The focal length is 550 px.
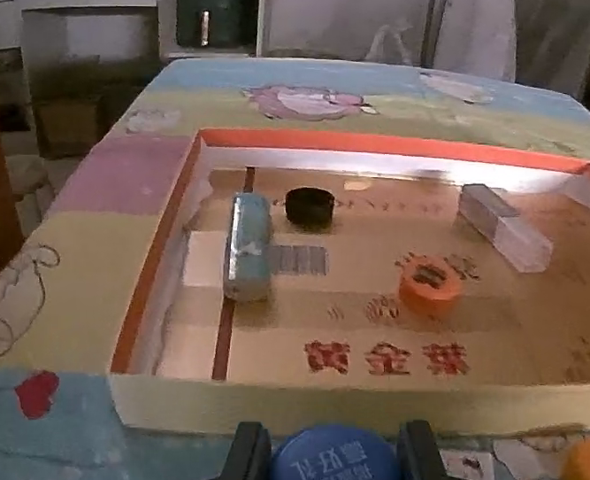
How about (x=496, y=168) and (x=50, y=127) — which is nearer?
(x=496, y=168)

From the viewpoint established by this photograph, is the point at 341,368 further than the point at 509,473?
Yes

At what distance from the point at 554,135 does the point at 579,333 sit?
13.03 inches

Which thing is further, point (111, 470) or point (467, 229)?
point (467, 229)

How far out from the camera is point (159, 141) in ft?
1.421

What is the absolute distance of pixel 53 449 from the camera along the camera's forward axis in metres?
0.190

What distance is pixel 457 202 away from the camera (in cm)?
36.3

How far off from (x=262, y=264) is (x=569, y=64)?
1452 mm

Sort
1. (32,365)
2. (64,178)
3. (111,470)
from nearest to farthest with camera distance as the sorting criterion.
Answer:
(111,470), (32,365), (64,178)

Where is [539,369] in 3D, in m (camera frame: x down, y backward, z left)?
(0.061, -0.237, -0.117)

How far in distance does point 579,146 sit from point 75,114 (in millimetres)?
1708

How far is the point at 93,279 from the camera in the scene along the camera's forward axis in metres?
0.280

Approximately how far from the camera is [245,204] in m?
0.315

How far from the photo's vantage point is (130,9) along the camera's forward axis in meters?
1.804

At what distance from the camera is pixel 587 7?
1.224 metres

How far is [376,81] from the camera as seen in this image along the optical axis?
0.607 m

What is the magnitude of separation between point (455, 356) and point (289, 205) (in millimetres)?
139

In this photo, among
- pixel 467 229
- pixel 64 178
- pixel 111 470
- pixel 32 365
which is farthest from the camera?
pixel 64 178

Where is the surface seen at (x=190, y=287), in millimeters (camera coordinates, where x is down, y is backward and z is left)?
(24, -277, 54)

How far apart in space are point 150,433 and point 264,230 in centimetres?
13.3

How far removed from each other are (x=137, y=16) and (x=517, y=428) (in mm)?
1973

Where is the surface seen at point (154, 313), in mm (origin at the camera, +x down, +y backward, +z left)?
(34, -251, 67)

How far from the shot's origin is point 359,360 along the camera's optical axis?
0.240 metres
